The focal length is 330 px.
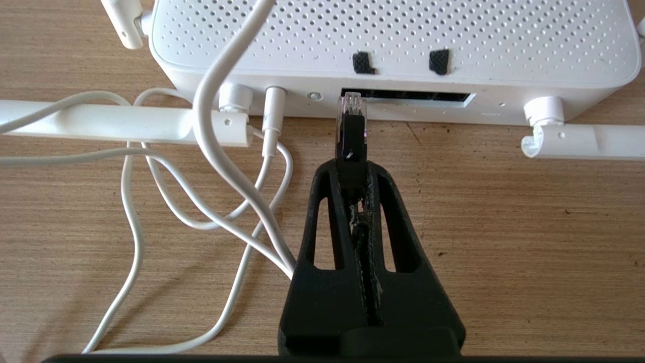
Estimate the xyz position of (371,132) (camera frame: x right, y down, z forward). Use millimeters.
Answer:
(24, -26, 160)

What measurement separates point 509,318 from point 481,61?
106 mm

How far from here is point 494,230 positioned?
14.6 centimetres

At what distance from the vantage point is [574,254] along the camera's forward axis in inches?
5.60

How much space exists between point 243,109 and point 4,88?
0.448 ft

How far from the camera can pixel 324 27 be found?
0.13 meters

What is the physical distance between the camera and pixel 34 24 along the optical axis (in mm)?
179

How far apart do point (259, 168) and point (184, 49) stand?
0.192ft

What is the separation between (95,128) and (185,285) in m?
0.07

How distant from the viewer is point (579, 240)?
14.4cm

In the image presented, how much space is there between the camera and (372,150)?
6.18 inches

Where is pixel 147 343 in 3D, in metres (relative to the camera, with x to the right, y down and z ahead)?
(-0.072, 0.065, 0.133)

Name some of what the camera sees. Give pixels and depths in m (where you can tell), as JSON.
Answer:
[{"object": "router", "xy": [392, 45], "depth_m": 0.129}, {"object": "cable plug", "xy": [349, 108]}]

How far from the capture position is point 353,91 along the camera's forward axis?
0.452 ft

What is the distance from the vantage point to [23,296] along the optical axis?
138 millimetres
